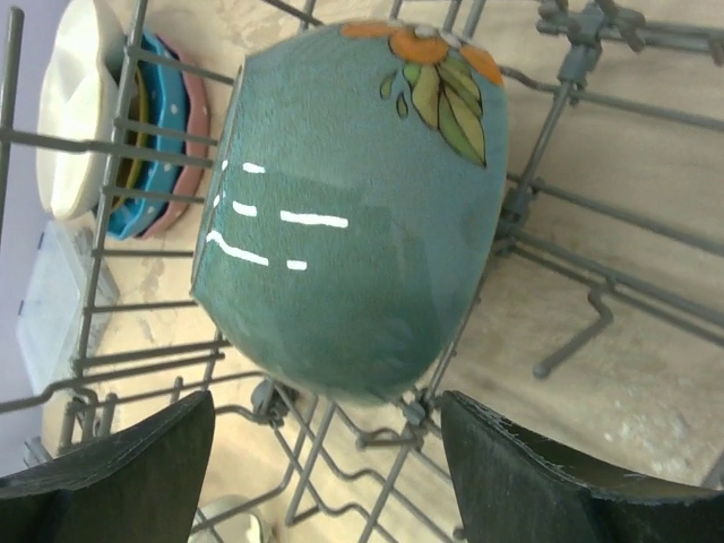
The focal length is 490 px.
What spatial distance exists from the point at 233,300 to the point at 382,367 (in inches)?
2.03

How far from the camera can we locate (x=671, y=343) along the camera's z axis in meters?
0.207

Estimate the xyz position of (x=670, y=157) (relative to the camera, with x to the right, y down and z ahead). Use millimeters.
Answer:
(119, -44, 197)

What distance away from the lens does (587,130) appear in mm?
216

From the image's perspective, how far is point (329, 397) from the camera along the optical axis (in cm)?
17.2

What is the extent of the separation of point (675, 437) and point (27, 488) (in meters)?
0.229

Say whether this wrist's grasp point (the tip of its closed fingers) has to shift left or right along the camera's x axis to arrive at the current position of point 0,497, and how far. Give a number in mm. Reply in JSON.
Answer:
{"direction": "left", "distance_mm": 30}

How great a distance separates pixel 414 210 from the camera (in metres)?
0.136

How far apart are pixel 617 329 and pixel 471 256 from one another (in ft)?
0.380

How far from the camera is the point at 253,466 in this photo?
0.387m

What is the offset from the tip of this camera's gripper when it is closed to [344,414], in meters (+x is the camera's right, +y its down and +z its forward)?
(0.000, 0.052, 0.163)

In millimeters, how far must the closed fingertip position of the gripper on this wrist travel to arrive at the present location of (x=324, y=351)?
15

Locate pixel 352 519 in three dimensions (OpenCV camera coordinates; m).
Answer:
(-0.007, 0.165, 0.324)

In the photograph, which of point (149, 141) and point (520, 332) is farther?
point (149, 141)

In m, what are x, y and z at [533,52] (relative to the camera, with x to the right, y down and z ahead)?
(0.085, -0.109, 0.249)

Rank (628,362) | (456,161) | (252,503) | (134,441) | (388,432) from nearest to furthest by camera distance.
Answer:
(134,441) < (456,161) < (628,362) < (388,432) < (252,503)

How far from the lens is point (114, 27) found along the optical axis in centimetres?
39.5

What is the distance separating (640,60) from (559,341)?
0.124 m

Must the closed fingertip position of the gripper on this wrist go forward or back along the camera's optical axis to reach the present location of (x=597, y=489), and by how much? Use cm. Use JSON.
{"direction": "back", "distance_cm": 7.7}

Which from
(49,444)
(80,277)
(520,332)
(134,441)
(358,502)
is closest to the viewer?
(134,441)

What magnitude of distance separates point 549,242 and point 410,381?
10.9 cm

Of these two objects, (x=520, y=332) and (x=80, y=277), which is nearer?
(x=520, y=332)

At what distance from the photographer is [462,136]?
0.139 m

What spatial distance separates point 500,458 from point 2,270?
2.501 ft

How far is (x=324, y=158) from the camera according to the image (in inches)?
5.36

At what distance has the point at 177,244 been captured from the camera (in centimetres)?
46.4

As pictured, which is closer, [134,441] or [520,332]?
[134,441]
